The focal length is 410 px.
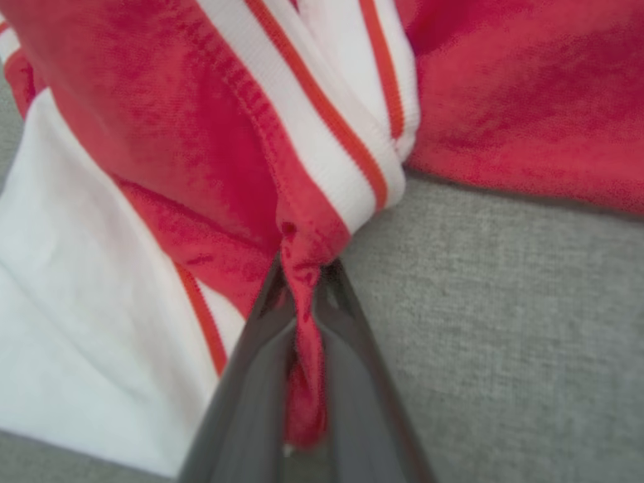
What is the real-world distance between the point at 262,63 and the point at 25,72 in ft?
0.326

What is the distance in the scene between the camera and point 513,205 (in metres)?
0.094

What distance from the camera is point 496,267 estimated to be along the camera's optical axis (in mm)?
90

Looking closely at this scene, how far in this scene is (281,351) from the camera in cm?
7.2

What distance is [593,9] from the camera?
0.262ft

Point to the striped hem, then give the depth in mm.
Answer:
(331, 151), 83 mm

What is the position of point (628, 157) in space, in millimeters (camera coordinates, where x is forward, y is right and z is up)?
(84, 61, 17)

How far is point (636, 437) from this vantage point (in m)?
0.073

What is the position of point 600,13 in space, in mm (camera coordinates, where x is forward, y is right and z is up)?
(80, 54, 44)

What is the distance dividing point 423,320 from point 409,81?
52mm

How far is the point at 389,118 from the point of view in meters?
0.089

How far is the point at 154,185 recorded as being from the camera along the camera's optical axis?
0.095 metres

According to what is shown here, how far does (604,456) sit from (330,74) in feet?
0.286

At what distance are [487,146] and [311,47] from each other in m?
0.045

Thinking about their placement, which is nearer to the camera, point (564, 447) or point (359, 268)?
point (564, 447)

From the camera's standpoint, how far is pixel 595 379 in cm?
7.8
